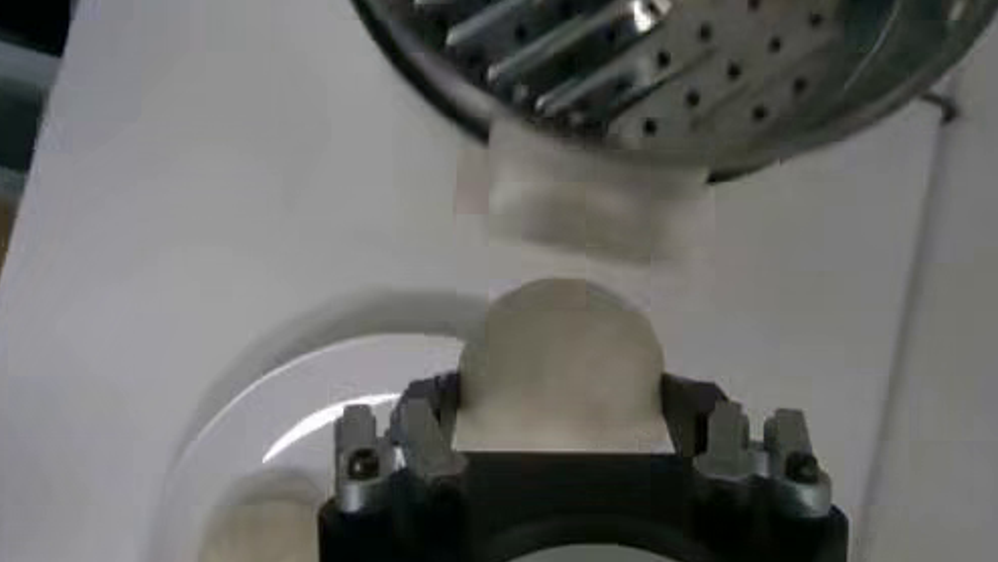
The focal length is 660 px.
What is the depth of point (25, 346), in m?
0.42
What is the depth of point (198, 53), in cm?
43.6
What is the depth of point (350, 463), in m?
0.15
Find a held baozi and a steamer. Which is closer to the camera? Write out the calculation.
Held baozi: at (560, 364), depth ~ 23.0 cm
Steamer: at (683, 1), depth ~ 31.0 cm
Compare the depths: 23.0 < 31.0
Closer to the camera: held baozi
